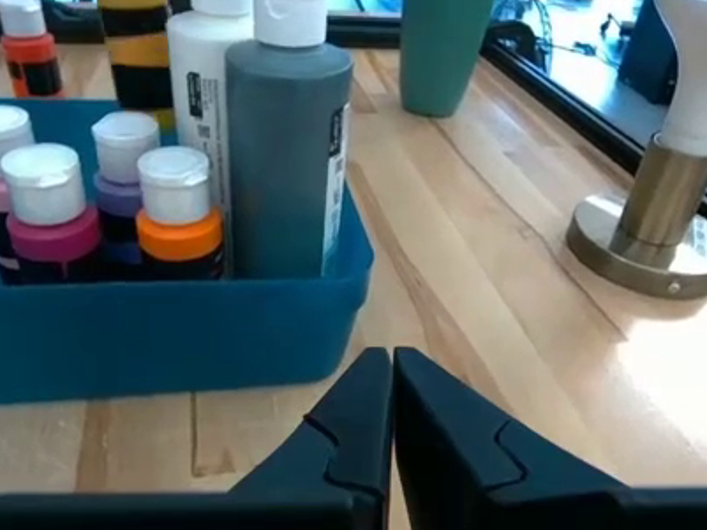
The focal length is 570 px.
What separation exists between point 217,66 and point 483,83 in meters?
0.480

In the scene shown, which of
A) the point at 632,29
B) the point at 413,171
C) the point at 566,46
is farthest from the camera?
the point at 566,46

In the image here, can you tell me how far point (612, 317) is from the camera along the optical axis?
32.8cm

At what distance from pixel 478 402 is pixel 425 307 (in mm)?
242

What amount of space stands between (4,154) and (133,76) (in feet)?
0.290

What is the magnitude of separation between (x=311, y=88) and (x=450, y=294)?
0.165m

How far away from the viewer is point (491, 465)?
0.063m

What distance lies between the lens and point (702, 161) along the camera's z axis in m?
0.329

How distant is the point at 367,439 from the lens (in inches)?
2.71

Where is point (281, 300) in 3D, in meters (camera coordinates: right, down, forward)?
(-0.028, 0.014, 0.224)

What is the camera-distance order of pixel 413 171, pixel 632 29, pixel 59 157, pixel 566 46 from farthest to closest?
pixel 566 46, pixel 632 29, pixel 413 171, pixel 59 157

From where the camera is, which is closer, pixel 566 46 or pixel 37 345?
pixel 37 345

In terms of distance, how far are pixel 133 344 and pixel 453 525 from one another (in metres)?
0.188

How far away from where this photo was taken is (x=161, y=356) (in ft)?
0.772

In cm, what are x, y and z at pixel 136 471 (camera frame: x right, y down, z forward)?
(-8.6, 8.2, 22.3)

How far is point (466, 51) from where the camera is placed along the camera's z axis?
516 millimetres

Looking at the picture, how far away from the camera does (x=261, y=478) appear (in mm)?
60

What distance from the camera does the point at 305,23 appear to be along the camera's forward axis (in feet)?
0.674

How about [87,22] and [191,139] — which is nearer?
[191,139]

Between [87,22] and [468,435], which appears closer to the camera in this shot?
[468,435]

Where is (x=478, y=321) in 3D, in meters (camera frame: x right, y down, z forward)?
(0.069, 0.031, 0.316)

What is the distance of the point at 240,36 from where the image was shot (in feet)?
0.774
